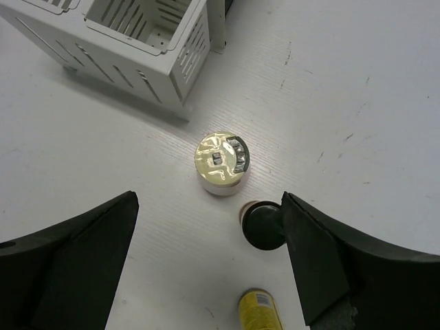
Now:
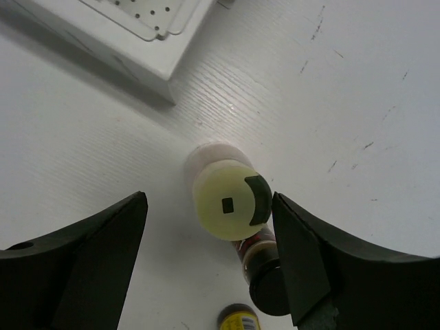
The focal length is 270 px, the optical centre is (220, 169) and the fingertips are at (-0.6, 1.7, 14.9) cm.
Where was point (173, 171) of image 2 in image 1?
[189, 170]
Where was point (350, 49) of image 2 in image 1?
[317, 67]
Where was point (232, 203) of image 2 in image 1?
[219, 156]
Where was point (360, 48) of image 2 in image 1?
[325, 65]
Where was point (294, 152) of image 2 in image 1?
[285, 148]
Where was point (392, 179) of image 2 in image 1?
[378, 163]
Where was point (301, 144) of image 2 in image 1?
[290, 141]
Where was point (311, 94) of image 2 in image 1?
[292, 102]
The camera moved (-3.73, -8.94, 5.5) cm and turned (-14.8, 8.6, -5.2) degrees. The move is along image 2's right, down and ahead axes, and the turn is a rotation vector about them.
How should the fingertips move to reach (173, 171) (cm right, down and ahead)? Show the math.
Match in image 1: (189, 170)
Lens distortion: small
Corrected for the turn = (189, 170) rotated by (14.8, -8.6, 5.2) degrees = (148, 93)
Parallax in y = 93 - 171 = -78 px
Pixels from centre = 93 - 169 = -76 px
Depth = (focal length · move down - pixels from centre · move ahead) / parallax = (270 · (-8.94) - (-76) · 5.5) / (-78) = (-2413.8 - (-418)) / (-78) = -1995.8 / (-78) = 25.6 cm
Right of the camera = (x - centre x) · depth / focal length = (173 - 220) · 25.6 / 270 = -4.5 cm
Down from the camera = (y - centre y) · depth / focal length = (171 - 169) · 25.6 / 270 = 0.2 cm
Offset = (right, down, depth) - fingertips = (-4.5, 0.2, 25.6) - (-0.6, 1.7, 14.9) = (-3.9, -1.5, 10.7) cm
Would the fingertips close on that exact spot? no
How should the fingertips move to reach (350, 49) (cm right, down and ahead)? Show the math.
Match in image 1: (317, 67)
Lens distortion: small
Corrected for the turn = (317, 67) rotated by (14.8, -8.6, 5.2) degrees = (296, -7)
Parallax in y = -7 - 49 = -56 px
Pixels from centre = -7 - 169 = -176 px
Depth = (focal length · move down - pixels from centre · move ahead) / parallax = (270 · (-8.94) - (-176) · 5.5) / (-56) = (-2413.8 - (-968)) / (-56) = -1445.8 / (-56) = 25.8 cm
Right of the camera = (x - centre x) · depth / focal length = (350 - 220) · 25.8 / 270 = 12.4 cm
Down from the camera = (y - centre y) · depth / focal length = (49 - 169) · 25.8 / 270 = -11.5 cm
Offset = (right, down, depth) - fingertips = (12.4, -11.5, 25.8) - (-0.6, 1.7, 14.9) = (13.0, -13.2, 10.9) cm
Would the fingertips close on that exact spot? no
